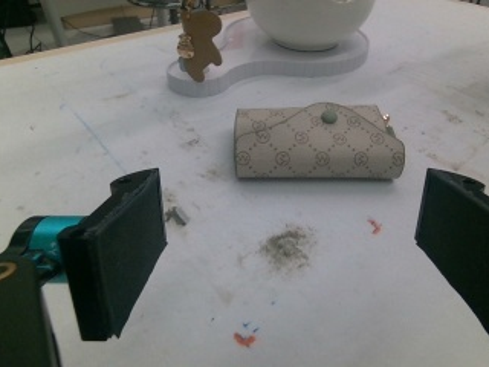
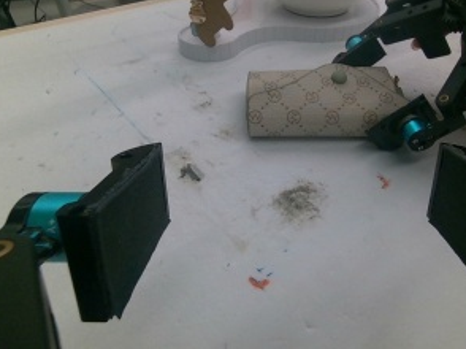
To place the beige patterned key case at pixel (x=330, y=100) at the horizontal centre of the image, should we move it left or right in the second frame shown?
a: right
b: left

b

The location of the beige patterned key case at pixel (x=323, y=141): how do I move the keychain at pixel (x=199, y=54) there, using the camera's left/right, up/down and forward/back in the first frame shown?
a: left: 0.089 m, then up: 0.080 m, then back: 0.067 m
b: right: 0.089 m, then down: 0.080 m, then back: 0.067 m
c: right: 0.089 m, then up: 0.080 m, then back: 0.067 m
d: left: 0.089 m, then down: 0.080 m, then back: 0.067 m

b

